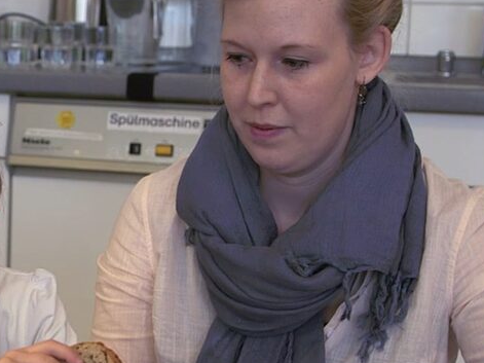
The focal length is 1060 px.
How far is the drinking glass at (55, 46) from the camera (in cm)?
244.1
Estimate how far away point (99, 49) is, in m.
2.438
